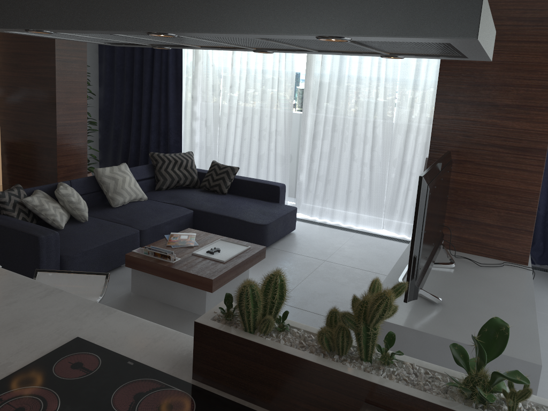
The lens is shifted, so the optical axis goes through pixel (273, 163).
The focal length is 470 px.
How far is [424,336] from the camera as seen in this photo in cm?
243

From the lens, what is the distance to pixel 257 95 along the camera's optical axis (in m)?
6.27

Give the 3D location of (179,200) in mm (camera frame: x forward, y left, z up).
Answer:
(5305, 1060, -416)

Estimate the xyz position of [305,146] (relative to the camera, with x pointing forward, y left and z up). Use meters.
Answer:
(5.98, -0.40, 0.21)

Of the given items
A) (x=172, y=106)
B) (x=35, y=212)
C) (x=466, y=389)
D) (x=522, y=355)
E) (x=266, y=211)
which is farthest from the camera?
(x=172, y=106)

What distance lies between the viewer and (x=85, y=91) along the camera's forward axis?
5883 millimetres

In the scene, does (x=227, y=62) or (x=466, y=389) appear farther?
(x=227, y=62)

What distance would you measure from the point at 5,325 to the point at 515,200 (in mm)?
3260

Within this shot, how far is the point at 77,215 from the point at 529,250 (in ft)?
12.3

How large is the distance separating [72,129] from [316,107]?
3.00 meters

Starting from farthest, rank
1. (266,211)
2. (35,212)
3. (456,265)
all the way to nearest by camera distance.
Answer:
(266,211), (35,212), (456,265)

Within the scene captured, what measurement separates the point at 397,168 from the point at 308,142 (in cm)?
115

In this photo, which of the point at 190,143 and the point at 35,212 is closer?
the point at 35,212

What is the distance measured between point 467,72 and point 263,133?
126 inches

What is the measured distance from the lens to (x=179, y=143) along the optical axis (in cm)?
686

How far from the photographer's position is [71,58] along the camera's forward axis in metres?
5.62

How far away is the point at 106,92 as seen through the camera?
7304mm

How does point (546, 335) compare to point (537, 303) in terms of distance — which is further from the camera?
point (537, 303)

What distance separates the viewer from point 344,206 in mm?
5828

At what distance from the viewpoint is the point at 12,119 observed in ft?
19.4

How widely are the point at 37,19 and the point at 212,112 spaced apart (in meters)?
5.73

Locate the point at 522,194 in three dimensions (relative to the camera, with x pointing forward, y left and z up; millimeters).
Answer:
(3427, -1802, -226)

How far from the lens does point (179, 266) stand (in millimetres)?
3456
